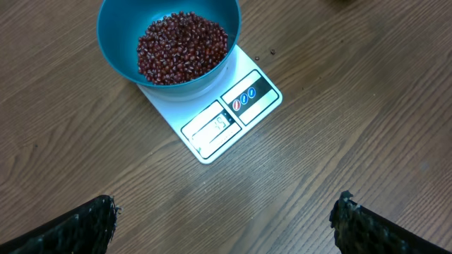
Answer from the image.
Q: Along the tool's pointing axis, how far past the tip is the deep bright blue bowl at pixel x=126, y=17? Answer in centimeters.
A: The deep bright blue bowl at pixel x=126, y=17 is 26.5 centimeters ahead.
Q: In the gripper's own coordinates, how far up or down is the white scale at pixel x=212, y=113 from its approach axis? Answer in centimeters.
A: The up/down offset of the white scale at pixel x=212, y=113 from the tool axis, in the end effector's frame, is 5.4 centimeters down.
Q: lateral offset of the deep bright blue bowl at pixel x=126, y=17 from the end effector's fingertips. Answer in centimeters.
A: Roughly 13.4 centimeters to the left for the deep bright blue bowl at pixel x=126, y=17.
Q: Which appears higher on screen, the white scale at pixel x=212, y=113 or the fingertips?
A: The white scale at pixel x=212, y=113 is higher in the picture.
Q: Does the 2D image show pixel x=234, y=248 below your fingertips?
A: Yes.
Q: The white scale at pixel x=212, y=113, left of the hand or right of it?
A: I'd say left.
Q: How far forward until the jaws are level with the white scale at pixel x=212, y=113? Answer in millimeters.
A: Roughly 231 millimeters.
